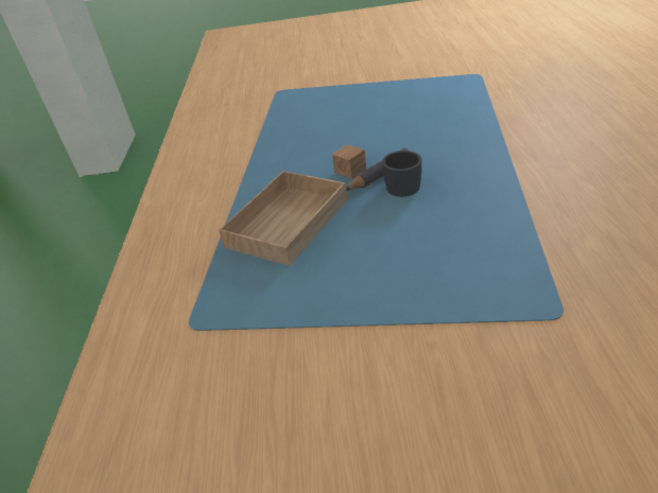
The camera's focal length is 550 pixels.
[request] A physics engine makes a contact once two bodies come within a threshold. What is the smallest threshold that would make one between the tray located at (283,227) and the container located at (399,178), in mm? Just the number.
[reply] 48
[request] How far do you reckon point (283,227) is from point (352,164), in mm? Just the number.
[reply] 130
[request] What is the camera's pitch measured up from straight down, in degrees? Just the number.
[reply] 52
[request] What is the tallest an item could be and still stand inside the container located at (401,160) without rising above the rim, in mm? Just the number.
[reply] 36
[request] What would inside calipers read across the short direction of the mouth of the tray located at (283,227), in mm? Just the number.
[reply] 85
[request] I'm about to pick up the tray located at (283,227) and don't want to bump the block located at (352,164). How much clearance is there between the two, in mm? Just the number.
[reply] 43
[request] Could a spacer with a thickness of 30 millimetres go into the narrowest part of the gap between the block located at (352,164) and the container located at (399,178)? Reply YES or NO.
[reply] YES
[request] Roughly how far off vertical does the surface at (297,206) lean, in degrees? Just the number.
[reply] 90
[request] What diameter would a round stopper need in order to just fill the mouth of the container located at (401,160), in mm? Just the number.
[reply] 41
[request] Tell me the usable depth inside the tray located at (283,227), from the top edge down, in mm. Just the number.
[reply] 23
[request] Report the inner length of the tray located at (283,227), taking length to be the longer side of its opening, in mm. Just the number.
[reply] 128
